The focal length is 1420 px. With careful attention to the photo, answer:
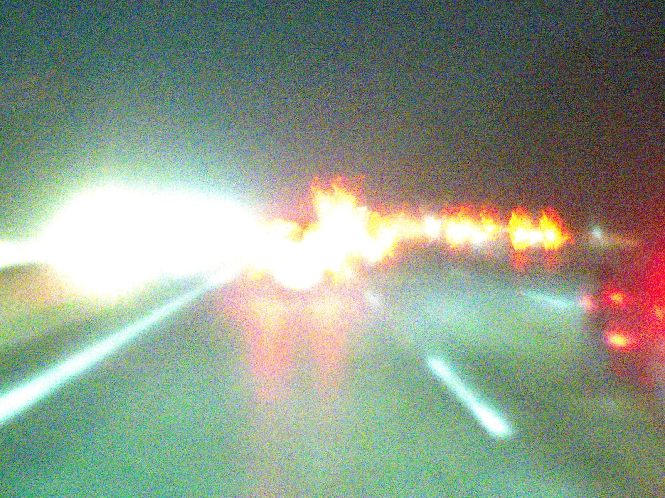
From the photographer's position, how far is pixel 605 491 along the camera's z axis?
8448 millimetres

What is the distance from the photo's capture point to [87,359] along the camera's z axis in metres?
15.9

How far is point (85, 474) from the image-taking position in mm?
8702

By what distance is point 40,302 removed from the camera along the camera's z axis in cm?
1999

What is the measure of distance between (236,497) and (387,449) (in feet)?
6.72

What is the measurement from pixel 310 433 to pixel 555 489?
2.54 m

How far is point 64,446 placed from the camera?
395 inches

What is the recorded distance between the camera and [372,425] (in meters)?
11.2

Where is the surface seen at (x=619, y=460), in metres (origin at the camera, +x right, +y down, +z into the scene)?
(1.91, 1.40, 9.51)

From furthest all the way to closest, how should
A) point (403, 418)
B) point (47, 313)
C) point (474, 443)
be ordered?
point (47, 313) → point (403, 418) → point (474, 443)

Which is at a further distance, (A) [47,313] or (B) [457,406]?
(A) [47,313]

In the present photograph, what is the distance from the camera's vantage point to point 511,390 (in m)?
13.7

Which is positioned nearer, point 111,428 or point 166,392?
point 111,428

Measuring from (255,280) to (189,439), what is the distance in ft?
60.9

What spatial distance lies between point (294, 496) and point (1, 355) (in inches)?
346

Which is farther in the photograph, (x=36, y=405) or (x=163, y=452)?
(x=36, y=405)

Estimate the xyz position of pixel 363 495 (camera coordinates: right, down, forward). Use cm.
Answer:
(18, 143, 828)

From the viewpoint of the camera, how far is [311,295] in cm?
2869

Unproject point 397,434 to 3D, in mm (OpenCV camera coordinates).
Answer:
(488, 1385, 10675)

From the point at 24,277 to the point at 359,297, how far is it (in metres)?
10.8

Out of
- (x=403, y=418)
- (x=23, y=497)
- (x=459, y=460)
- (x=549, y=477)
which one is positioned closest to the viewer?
(x=23, y=497)

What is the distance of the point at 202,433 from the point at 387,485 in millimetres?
2381

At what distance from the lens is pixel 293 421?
11.3 metres
